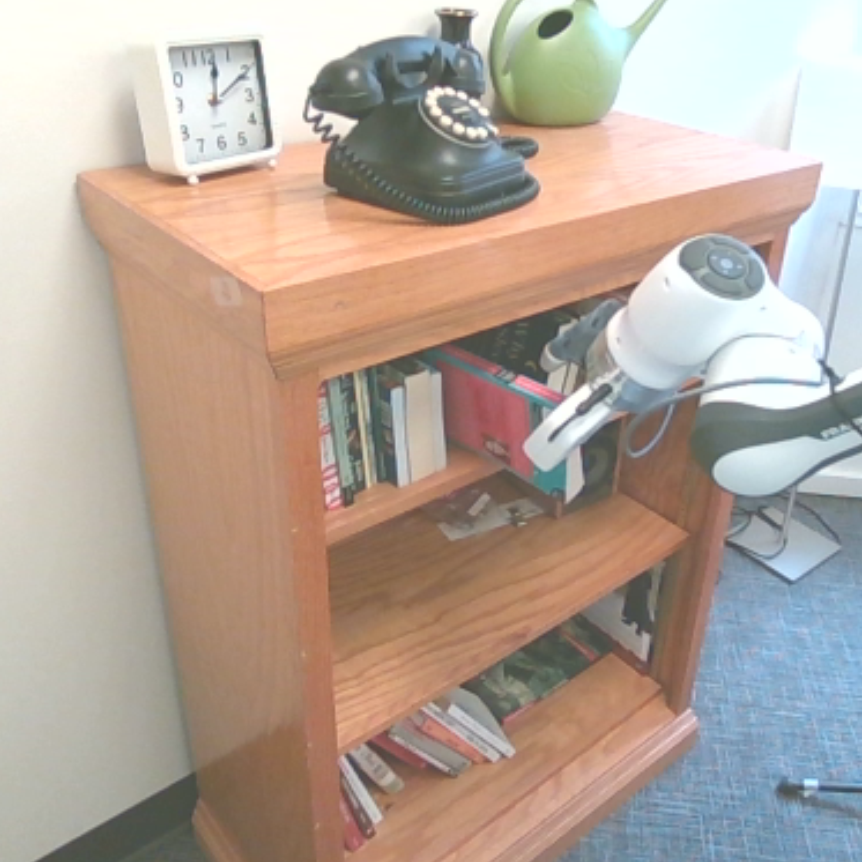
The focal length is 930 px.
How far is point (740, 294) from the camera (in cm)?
73.2
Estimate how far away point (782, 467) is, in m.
0.73
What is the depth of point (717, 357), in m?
0.80
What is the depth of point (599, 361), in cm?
85.0
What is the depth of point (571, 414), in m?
0.83
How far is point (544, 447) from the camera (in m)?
0.87
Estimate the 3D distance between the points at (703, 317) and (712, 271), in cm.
3.7
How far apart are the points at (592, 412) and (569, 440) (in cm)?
3.4
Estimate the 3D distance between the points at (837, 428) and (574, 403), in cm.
23.9
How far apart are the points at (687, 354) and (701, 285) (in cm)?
7.0
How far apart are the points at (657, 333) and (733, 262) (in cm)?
8.3
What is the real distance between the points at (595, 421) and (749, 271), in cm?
19.5
